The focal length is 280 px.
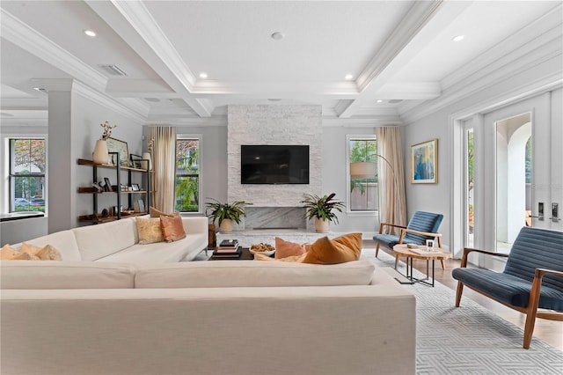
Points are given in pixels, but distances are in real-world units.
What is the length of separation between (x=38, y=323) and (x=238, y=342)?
0.86 metres

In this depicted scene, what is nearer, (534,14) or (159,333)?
(159,333)

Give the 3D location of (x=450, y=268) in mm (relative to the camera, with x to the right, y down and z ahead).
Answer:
(2337, 1111, 3896)

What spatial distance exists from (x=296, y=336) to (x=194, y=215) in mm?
5123

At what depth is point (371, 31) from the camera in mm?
2846

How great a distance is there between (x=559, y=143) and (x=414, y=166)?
2.75 meters

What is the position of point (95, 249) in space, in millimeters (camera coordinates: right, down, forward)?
(-1820, 607, 2762)

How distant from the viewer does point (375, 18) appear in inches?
104

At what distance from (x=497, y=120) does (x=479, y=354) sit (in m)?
3.04

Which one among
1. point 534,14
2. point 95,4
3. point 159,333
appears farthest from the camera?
point 534,14

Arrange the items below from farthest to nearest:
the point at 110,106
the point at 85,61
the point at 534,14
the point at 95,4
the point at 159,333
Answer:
1. the point at 110,106
2. the point at 85,61
3. the point at 534,14
4. the point at 95,4
5. the point at 159,333

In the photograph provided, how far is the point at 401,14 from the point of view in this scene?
256cm

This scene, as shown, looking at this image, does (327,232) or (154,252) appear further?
(327,232)

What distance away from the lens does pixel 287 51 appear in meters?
3.26

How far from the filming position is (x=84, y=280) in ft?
4.40

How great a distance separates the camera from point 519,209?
11.1ft

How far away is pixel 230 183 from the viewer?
17.8 ft

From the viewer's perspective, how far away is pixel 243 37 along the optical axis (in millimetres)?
2957

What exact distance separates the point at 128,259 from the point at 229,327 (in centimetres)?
204

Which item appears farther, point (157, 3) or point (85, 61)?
point (85, 61)

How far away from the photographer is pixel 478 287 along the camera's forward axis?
2244mm

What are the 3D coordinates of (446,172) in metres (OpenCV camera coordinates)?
(2.67, -0.23, 4.56)

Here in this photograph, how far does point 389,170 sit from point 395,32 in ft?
11.5
